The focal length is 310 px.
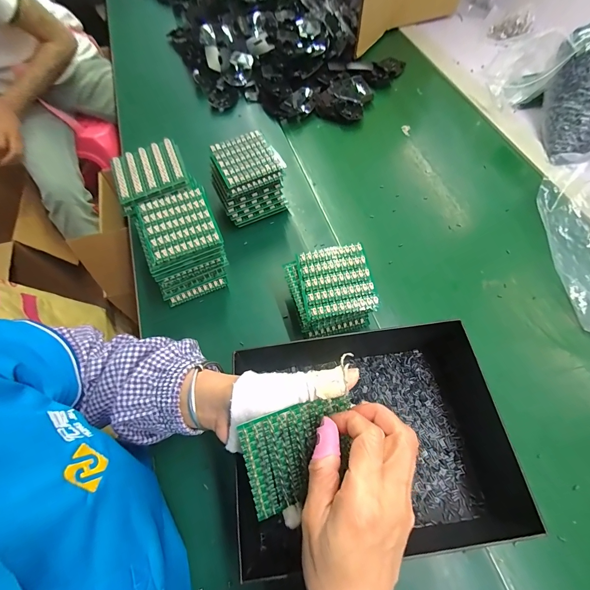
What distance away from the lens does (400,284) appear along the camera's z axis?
441 millimetres

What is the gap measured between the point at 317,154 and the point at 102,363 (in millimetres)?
483

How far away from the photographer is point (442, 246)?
466mm

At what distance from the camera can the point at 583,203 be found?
44.2 cm

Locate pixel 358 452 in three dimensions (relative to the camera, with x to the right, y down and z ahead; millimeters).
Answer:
(40, 99, 187)

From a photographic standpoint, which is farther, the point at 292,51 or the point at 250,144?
the point at 292,51

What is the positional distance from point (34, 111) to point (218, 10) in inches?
24.25

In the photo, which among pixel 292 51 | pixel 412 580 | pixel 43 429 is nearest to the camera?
pixel 43 429

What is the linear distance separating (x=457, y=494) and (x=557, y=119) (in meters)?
0.642

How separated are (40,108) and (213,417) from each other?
1.144 m

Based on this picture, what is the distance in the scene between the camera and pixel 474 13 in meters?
0.849

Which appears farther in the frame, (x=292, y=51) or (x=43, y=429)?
(x=292, y=51)

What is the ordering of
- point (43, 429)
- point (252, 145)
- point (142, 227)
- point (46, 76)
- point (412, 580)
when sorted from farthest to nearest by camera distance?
point (46, 76), point (252, 145), point (142, 227), point (412, 580), point (43, 429)

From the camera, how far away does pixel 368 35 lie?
2.331 feet

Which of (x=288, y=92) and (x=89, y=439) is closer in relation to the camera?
(x=89, y=439)

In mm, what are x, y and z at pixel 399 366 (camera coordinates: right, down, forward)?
(125, 86, 359)

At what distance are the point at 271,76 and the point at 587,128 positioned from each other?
1.908 feet

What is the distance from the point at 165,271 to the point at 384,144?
1.554ft

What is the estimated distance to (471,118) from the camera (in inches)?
26.80

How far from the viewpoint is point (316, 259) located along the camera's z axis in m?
0.366

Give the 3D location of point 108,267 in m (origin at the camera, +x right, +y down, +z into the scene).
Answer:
(-0.466, -0.067, 0.789)

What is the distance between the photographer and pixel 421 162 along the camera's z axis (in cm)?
56.1

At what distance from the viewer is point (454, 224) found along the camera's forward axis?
0.486 metres
